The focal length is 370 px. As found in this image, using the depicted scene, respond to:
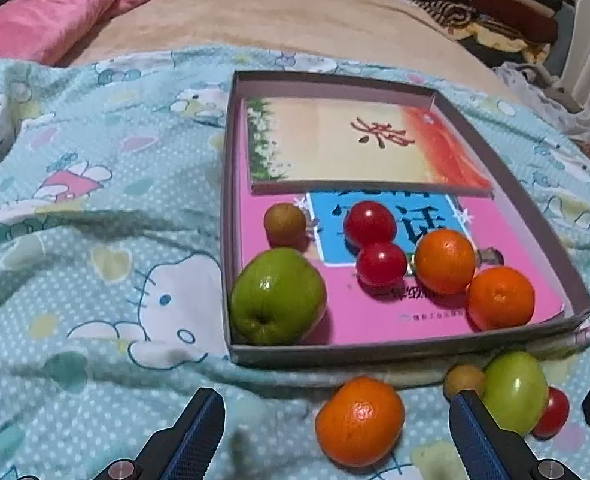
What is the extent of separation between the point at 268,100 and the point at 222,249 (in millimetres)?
212

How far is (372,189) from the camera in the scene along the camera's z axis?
27.1 centimetres

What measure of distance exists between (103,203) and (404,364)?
0.662 ft

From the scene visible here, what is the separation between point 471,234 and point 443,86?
0.314 meters

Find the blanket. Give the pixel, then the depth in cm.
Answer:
(48, 307), 17.7 cm

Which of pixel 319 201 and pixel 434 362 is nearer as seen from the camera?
pixel 434 362

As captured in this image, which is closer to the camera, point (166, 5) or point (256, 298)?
point (256, 298)

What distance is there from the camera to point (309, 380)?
15.5 centimetres

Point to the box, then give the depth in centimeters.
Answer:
[545,241], 23.0 centimeters

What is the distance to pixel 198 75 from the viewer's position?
38.9cm

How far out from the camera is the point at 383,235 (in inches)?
8.40

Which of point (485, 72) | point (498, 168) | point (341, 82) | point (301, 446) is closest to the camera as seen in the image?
point (301, 446)

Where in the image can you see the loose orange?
[359, 420]

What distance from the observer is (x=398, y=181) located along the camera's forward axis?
0.270m

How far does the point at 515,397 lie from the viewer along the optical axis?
0.489 feet

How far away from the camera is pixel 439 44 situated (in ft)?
2.354

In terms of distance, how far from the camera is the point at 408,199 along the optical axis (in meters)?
0.268

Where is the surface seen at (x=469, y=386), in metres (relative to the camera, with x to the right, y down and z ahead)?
(0.087, 0.072, 0.159)

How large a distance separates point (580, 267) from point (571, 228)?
37 millimetres

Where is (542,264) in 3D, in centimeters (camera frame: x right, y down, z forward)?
(18.2, 1.2, 22.9)
